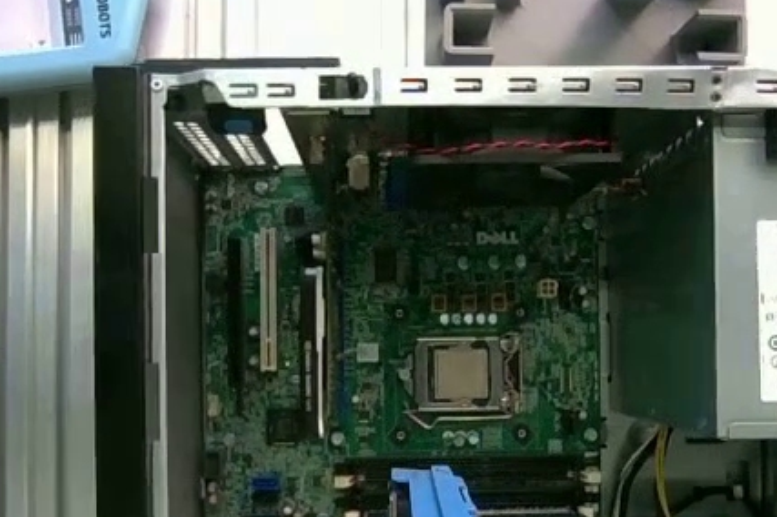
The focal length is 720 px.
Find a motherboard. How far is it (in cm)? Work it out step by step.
Location: (388, 330)
Edge pixels: (204, 362), (599, 362)
Size in the image = 599 − 204 = 395 px
Actual size ≈ 24.3 cm
Depth = focal length × actual size ÷ size in the image = 720 × 24.3 ÷ 395 = 44.3 cm
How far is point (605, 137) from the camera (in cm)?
31.1
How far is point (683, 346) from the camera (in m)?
0.343
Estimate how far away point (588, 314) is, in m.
0.448
